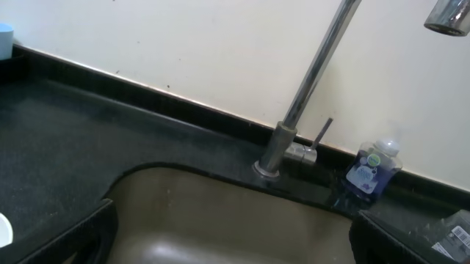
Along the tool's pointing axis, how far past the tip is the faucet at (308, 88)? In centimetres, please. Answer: 28.8
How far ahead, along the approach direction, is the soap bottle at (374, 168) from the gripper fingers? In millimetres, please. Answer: 292
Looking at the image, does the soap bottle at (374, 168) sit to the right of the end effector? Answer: yes
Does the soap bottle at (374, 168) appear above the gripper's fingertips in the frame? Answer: yes
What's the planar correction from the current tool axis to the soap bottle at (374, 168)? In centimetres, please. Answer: right by 25.1 and down by 18.7
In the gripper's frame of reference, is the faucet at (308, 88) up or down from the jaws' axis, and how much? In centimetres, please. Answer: down by 3.5
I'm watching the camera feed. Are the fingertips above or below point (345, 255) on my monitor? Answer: above
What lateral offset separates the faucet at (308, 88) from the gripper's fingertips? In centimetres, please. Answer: right by 10.8
